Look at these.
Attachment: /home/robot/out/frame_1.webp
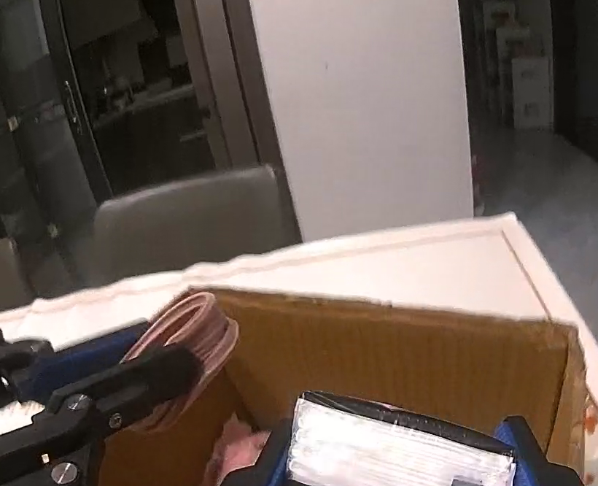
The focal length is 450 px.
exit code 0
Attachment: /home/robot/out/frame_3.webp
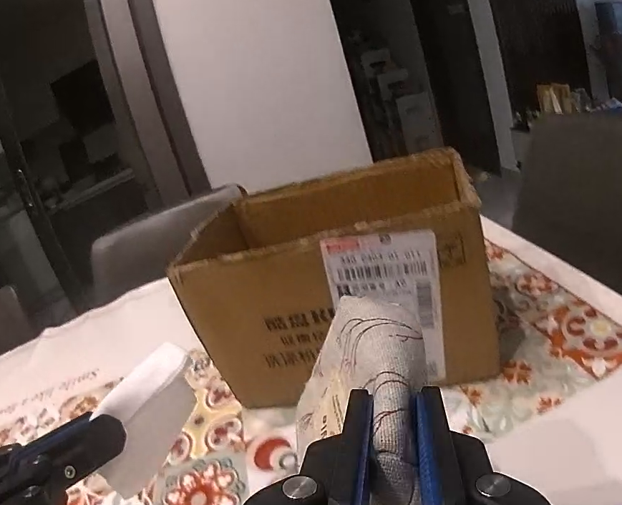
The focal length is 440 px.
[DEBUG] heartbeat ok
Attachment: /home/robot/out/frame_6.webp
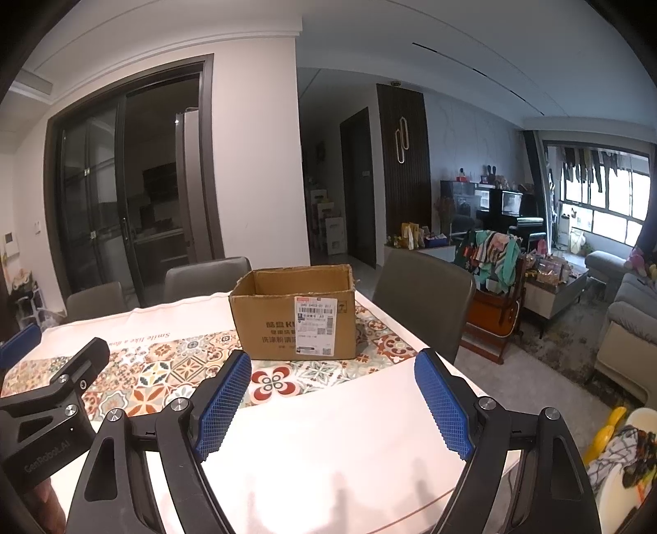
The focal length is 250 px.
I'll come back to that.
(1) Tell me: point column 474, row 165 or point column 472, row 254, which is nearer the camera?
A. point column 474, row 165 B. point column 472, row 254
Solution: B
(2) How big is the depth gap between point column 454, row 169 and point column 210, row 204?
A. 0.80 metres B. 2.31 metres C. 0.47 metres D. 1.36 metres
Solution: D
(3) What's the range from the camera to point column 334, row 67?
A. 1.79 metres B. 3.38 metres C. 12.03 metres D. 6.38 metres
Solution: A
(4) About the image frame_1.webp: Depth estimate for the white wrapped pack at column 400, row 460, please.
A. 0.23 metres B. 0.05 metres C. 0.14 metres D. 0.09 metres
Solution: D
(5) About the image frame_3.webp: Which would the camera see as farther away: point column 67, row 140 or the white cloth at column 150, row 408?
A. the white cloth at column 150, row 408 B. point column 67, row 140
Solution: B
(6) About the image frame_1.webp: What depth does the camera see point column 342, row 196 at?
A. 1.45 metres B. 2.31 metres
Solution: A
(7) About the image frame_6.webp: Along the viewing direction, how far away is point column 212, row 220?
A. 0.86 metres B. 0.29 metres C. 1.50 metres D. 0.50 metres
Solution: C
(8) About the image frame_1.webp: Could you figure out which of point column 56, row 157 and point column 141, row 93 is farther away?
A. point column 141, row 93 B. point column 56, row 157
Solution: A
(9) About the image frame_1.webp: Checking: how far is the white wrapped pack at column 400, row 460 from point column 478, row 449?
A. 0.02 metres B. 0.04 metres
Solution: A
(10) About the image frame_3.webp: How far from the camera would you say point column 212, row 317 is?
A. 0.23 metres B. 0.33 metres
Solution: B
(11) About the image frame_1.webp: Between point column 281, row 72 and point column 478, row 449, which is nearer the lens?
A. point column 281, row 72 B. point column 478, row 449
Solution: B
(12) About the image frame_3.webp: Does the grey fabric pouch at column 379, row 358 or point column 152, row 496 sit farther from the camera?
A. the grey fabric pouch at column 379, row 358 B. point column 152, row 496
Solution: B
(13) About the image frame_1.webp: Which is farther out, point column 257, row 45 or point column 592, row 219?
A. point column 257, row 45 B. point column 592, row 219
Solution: B
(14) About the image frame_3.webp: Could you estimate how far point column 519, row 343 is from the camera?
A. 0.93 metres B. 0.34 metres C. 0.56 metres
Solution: B
